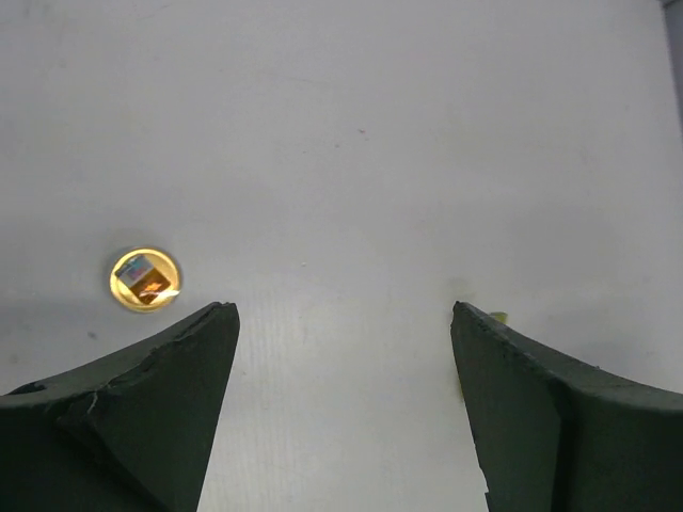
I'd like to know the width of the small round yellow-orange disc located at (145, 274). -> Just about 3.7 cm.
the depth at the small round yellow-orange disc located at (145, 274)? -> Around 23.4 cm.
